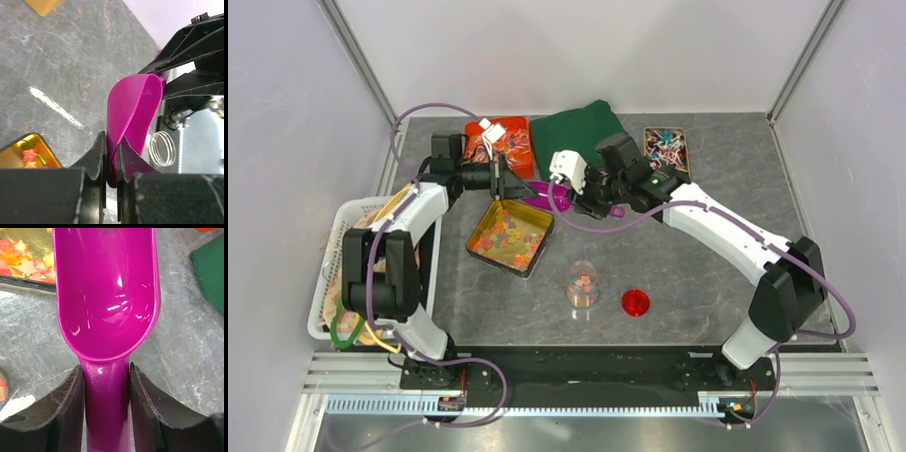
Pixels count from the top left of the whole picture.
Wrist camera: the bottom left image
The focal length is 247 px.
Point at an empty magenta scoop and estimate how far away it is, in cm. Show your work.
Position in the image: (106, 281)
Edges: (65, 339), (148, 334)
Span in the image = √((148 − 65)² + (339 − 334)²) = 83 px
Actual span ≈ 4.7 cm
Depth = focal length × actual span ÷ span in the image = 247 × 4.7 ÷ 83 = 14.0 cm
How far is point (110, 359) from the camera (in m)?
0.129
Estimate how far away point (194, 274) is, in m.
0.366
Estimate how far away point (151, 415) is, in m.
0.078
